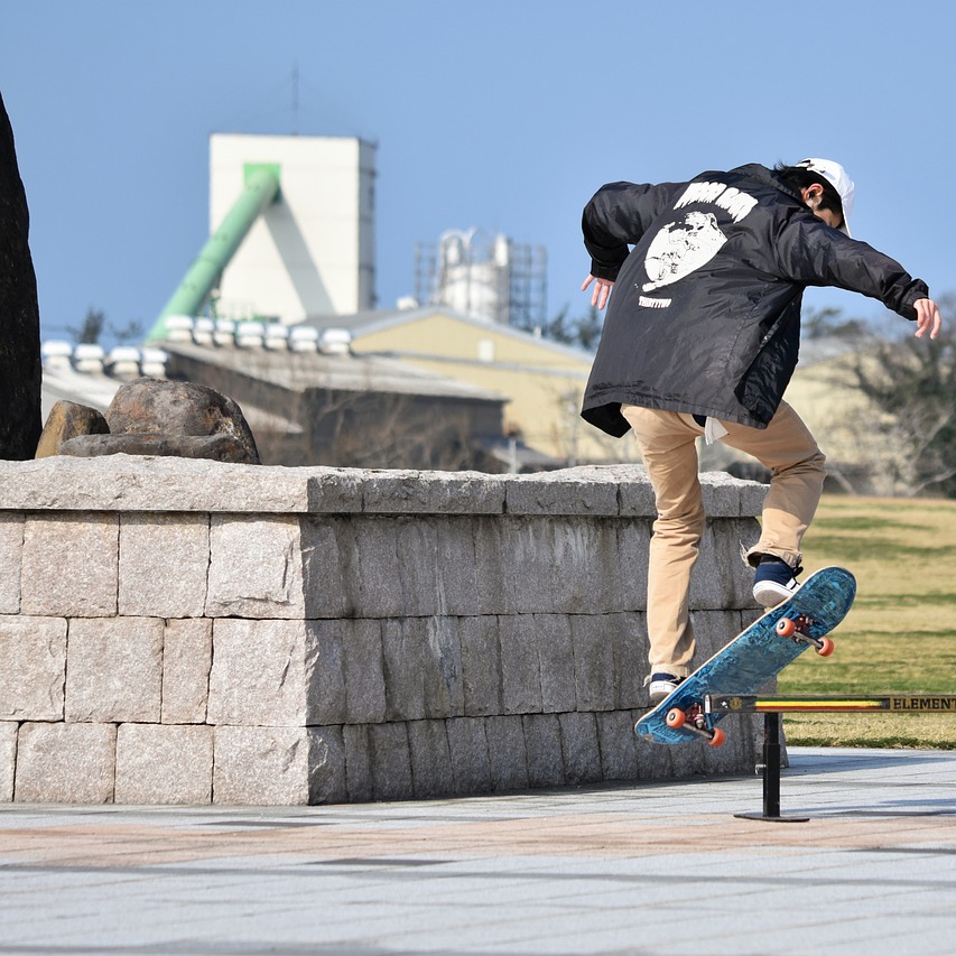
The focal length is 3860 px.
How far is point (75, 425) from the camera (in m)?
19.375
